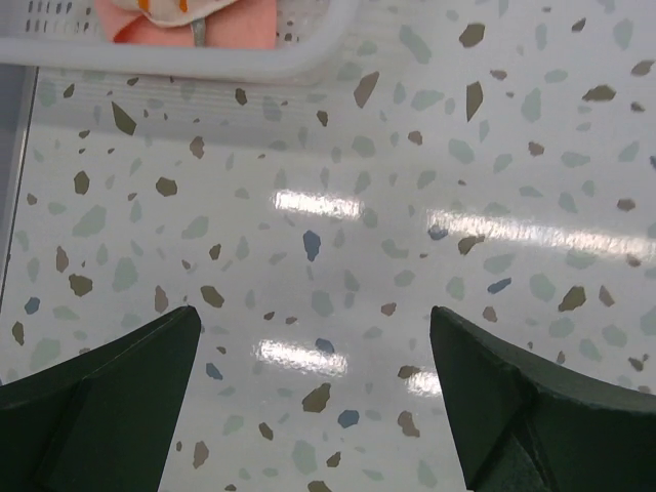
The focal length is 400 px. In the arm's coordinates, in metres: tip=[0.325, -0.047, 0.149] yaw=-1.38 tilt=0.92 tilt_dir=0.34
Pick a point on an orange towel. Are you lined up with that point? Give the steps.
Orange towel: pixel (244, 26)
Spot straight below the gripper: (356, 296)
Error right in the image ~ -0.078 m
Error up in the image ~ 0.193 m
Image right, in the arm's axes = (cos(yaw), sin(yaw)) = (cos(-1.38), sin(-1.38)) = (0.190, -0.982)
Image up, in the arm's axes = (-sin(yaw), cos(yaw)) = (0.982, 0.190)
Move = error right * image right + error up * image up = -0.078 * (0.190, -0.982) + 0.193 * (0.982, 0.190) = (0.175, 0.113) m
Target = tip + move = (0.325, -0.047) + (0.175, 0.113) = (0.500, 0.066) m
Length of the move = sqrt(0.175**2 + 0.113**2) = 0.208 m
Lined up (within 0.02 m)? 0.208 >= 0.02, so no
